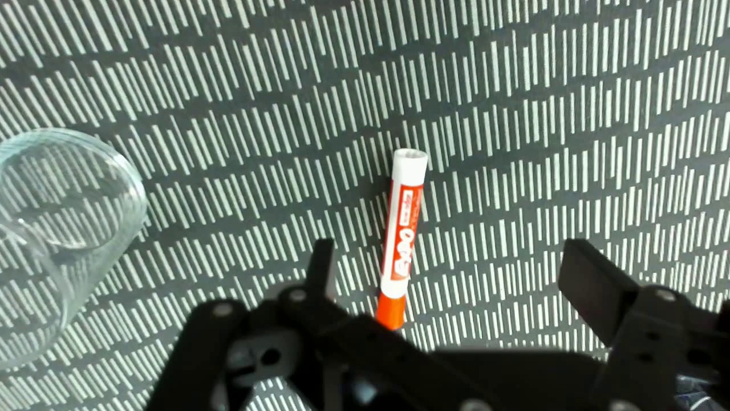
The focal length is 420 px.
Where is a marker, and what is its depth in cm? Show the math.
Location: (404, 240)
Endpoints: (385, 237), (414, 241)
Span in pixels = √((414 − 385)² + (241 − 237)²) = 29 px
Real span ≈ 1.6 cm
Depth = focal length × real span / span in pixels = 420 × 1.6 / 29 = 23.2 cm
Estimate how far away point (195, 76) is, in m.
0.21
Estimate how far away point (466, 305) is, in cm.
28.8
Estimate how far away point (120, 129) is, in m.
0.22
